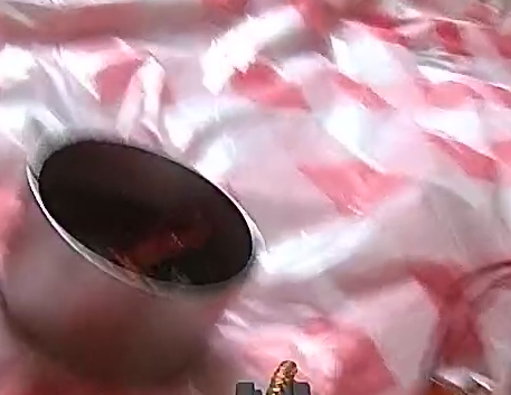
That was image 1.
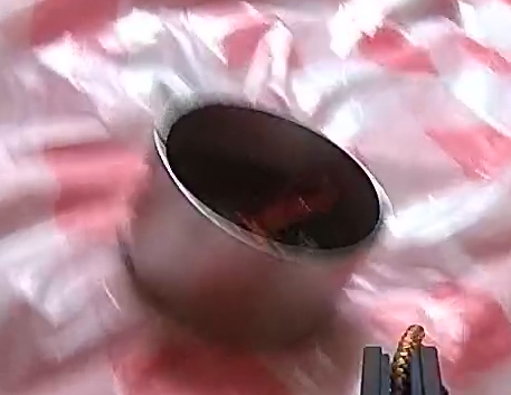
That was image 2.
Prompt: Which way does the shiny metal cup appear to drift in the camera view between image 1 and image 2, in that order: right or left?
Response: right

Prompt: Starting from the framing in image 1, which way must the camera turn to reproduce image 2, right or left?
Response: left

